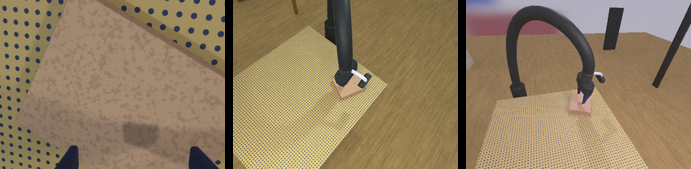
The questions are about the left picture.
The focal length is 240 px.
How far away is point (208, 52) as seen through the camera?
17.7 cm

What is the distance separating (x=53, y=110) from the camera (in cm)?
18.9

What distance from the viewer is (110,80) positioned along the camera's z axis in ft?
0.56

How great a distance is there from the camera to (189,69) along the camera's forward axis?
153 mm

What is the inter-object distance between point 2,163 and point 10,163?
0.01 m

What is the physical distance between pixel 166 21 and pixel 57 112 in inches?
4.29

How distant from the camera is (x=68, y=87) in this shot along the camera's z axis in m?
0.18

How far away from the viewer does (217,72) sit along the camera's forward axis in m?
0.16

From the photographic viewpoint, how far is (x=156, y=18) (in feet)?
0.59

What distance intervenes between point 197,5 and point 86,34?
0.08m

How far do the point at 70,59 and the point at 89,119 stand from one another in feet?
0.16

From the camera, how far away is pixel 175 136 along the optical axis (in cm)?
16.9

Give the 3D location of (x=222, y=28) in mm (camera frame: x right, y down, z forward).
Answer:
(79, -40, 170)

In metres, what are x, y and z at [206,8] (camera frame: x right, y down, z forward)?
(0.067, -0.054, 0.169)

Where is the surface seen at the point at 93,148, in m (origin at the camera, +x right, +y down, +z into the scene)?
(-0.015, 0.051, 0.190)

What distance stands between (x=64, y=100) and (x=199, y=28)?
11.4 centimetres

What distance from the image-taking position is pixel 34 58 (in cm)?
21.6
